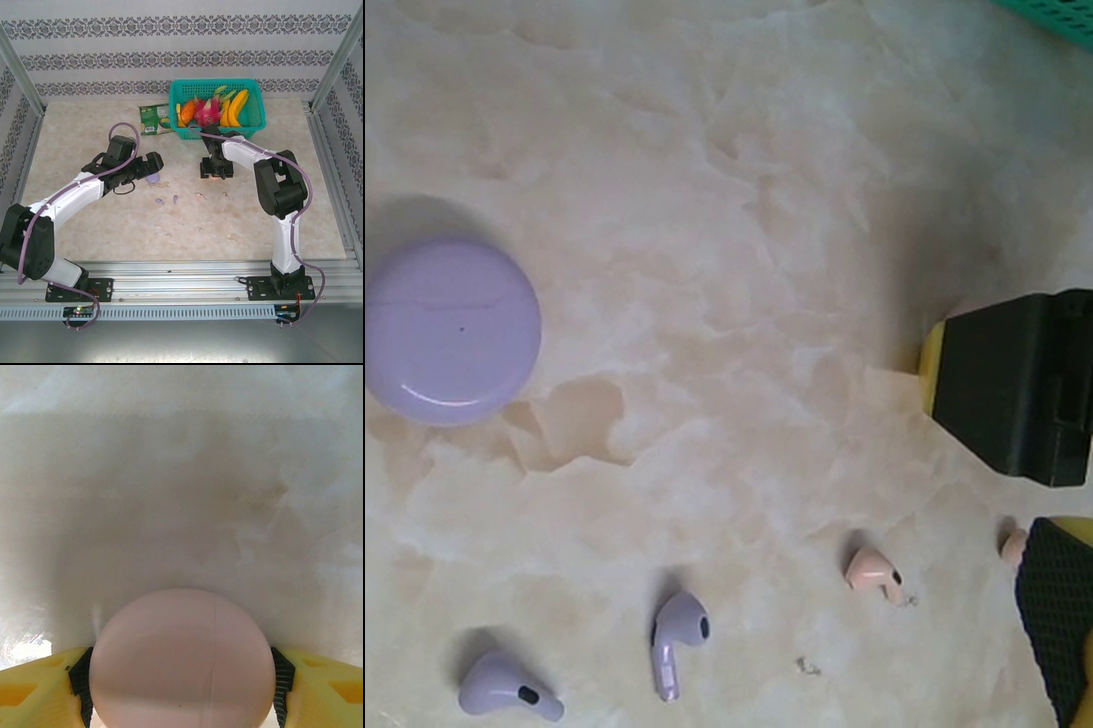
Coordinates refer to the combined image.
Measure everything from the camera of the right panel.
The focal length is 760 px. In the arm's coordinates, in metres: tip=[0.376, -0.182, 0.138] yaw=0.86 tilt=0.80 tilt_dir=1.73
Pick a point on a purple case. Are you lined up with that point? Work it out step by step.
Purple case: at (444, 328)
Spot straight below the gripper: (385, 453)
Error right in the image ~ 0.007 m
Error up in the image ~ 0.032 m
Image right, in the arm's axes = (cos(yaw), sin(yaw)) = (cos(0.86), sin(0.86)) = (0.652, 0.758)
Image up, in the arm's axes = (-sin(yaw), cos(yaw)) = (-0.758, 0.652)
Move = error right * image right + error up * image up = 0.007 * (0.652, 0.758) + 0.032 * (-0.758, 0.652) = (-0.020, 0.026) m
Goal = tip + move = (0.376, -0.182) + (-0.020, 0.026) = (0.356, -0.156) m
Distance to move = sqrt((-0.020)**2 + 0.026**2) = 0.033 m
Lined up (within 0.02 m)? 0.033 >= 0.02, so no
